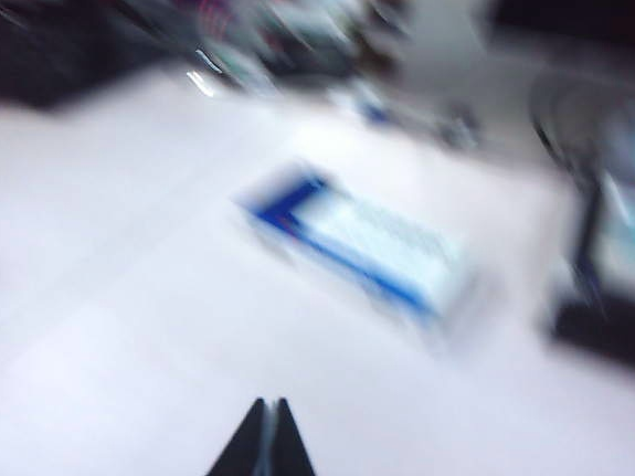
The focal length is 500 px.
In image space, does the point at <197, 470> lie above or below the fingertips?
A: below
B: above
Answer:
A
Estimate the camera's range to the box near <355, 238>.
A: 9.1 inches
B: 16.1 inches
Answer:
B
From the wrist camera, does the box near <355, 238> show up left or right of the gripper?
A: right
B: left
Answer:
A
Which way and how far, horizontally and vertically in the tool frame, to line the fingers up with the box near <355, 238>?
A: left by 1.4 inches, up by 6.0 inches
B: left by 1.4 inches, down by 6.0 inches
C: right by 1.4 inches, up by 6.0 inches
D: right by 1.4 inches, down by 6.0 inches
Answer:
D
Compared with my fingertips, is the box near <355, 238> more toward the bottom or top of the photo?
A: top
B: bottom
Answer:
A
